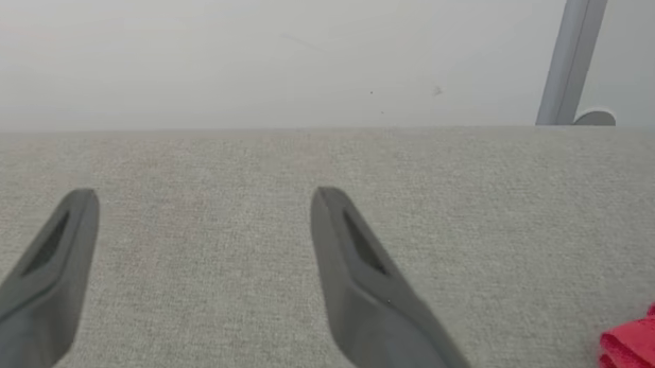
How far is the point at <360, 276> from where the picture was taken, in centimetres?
8.8 cm

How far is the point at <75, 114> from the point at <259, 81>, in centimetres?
22.3 cm

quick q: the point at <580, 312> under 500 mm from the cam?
yes

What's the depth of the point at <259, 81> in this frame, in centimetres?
56.9 cm

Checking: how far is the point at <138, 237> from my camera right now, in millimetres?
285 mm

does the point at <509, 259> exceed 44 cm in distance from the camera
no

